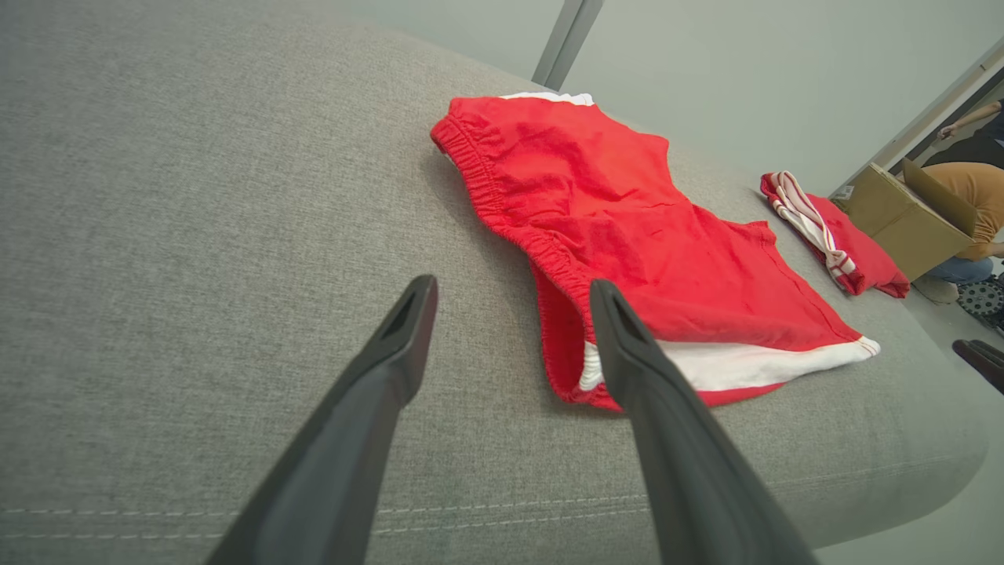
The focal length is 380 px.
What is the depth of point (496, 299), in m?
0.199
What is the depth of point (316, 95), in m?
0.243
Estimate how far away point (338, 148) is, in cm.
21.9
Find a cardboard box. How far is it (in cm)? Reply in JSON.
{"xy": [918, 220], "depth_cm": 87.9}
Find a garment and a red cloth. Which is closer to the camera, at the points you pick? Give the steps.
Garment: at (730, 297), depth ≈ 26.2 cm
Red cloth: at (859, 264), depth ≈ 37.7 cm
Comparison: 26.2 < 37.7
Answer: garment
